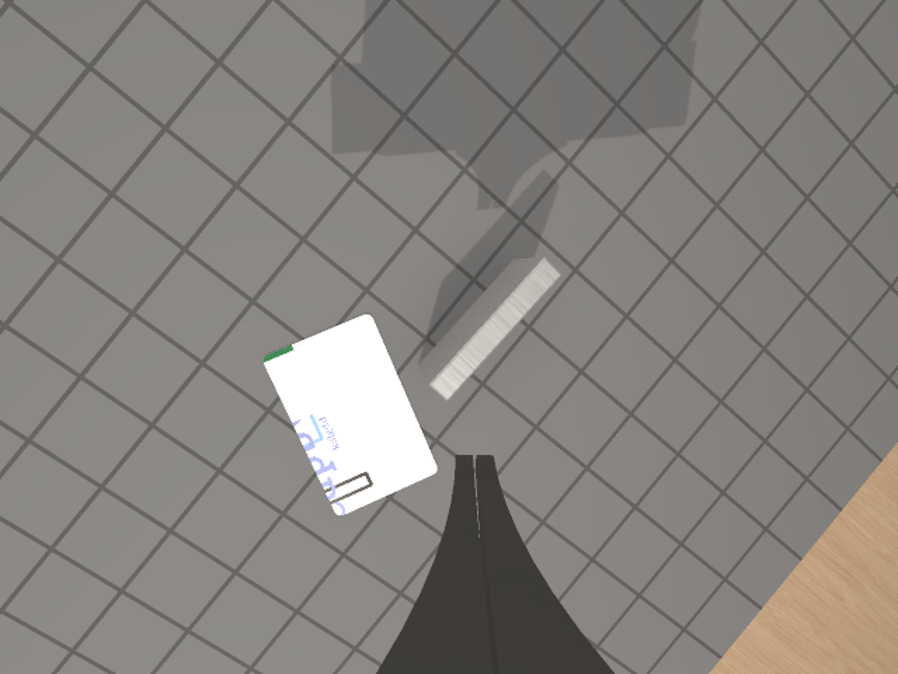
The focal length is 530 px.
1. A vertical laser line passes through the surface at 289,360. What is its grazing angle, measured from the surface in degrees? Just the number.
90
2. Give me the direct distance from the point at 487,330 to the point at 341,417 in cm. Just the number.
8.9
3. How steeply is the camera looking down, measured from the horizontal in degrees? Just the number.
79
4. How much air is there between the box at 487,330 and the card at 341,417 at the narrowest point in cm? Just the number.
1.1
